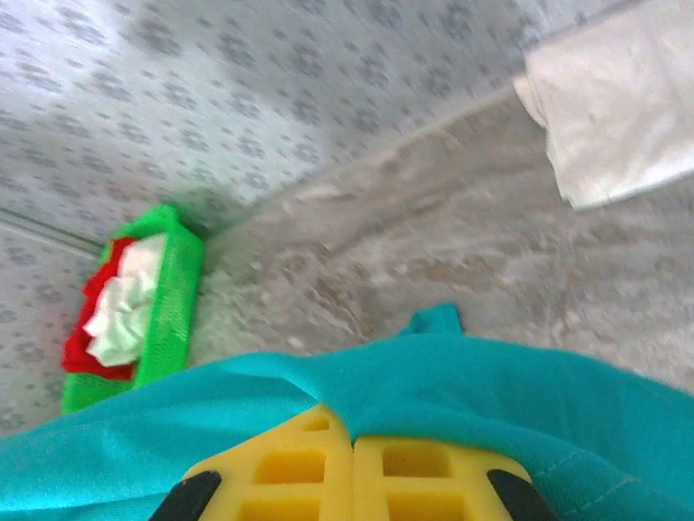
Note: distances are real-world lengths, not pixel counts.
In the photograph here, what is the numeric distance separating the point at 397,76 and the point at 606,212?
11.99 inches

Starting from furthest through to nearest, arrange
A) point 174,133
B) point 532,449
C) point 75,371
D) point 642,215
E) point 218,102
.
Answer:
1. point 75,371
2. point 174,133
3. point 218,102
4. point 642,215
5. point 532,449

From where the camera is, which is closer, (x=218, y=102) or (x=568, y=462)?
(x=568, y=462)

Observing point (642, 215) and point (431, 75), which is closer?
point (642, 215)

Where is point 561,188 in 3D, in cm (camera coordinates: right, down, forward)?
(21.8, -7.3, 43.5)

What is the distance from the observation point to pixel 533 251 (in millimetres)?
444

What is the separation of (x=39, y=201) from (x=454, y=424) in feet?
3.123

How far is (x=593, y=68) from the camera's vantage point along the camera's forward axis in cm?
45.4

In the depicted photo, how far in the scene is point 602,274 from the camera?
0.395 metres

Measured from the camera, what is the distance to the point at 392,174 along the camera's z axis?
1.988 feet

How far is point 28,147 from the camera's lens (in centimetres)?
67.1

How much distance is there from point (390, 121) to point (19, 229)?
29.05 inches

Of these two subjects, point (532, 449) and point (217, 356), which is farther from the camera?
point (217, 356)

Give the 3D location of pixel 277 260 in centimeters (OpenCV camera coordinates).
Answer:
(-11.1, 0.0, 69.6)

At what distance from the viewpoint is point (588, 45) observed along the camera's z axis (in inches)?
18.35

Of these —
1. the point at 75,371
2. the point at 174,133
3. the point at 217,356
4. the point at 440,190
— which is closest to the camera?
the point at 440,190

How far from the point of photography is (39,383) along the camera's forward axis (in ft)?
2.569

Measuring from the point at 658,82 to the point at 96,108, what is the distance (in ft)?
2.235

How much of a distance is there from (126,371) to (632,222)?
842 millimetres

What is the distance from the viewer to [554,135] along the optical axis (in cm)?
45.3

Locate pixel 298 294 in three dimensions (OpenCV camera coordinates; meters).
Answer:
(-0.071, 0.050, 0.636)

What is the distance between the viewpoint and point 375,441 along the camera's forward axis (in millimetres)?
72

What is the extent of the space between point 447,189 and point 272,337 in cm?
32.6
